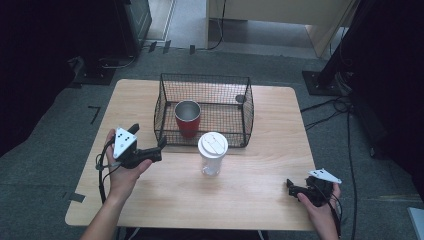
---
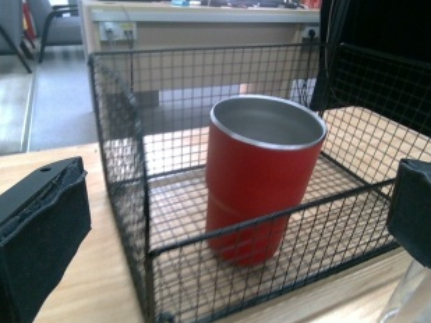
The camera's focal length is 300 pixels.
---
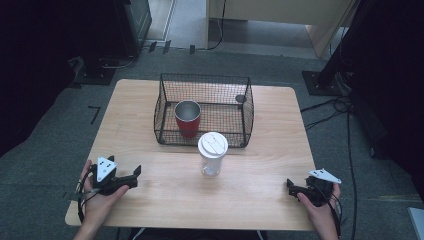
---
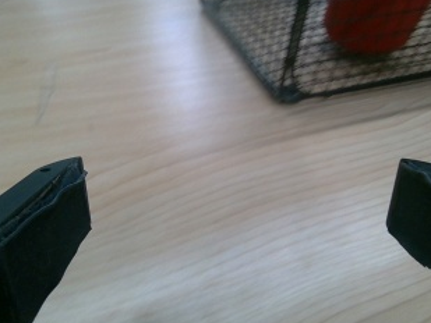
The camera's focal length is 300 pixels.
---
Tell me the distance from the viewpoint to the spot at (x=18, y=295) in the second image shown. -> 2.3 inches
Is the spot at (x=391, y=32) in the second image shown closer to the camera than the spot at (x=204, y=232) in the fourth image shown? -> No
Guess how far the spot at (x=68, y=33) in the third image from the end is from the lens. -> 121.0 inches
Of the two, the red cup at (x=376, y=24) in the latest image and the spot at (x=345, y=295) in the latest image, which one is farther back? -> The red cup at (x=376, y=24) in the latest image
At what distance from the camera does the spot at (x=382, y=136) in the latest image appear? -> 8.0 inches
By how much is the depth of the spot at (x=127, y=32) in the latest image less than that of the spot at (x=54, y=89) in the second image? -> 81.9 inches
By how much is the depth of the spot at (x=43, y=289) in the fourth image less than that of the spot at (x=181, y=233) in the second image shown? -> 9.8 inches
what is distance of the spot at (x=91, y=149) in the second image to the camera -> 17.4 inches
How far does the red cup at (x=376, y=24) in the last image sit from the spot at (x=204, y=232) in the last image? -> 8.5 inches
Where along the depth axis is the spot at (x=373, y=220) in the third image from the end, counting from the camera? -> 14.2 inches
